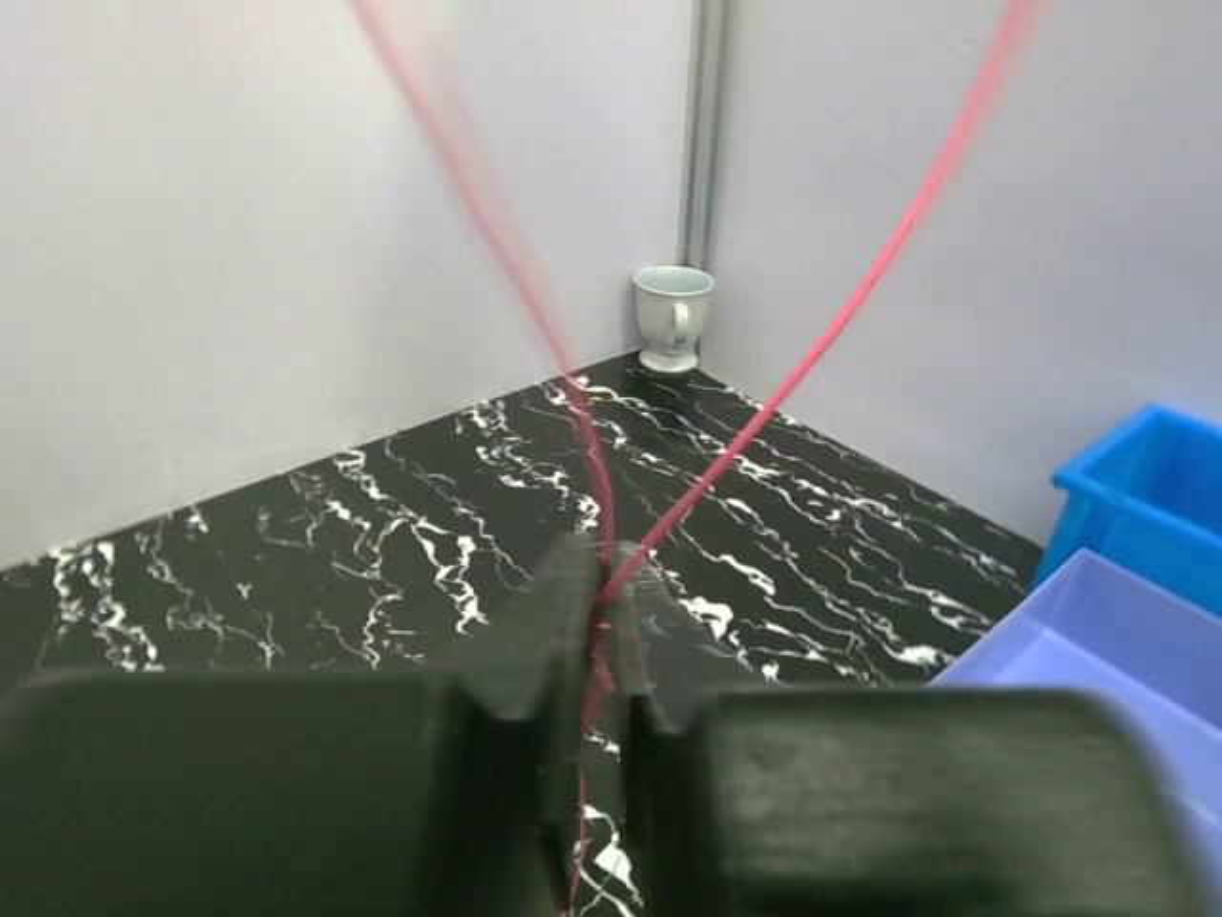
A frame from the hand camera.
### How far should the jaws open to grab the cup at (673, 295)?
7.1 centimetres

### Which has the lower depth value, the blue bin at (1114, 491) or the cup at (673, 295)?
the blue bin

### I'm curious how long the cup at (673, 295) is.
11.7 centimetres

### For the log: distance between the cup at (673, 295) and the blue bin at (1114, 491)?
43.5 centimetres

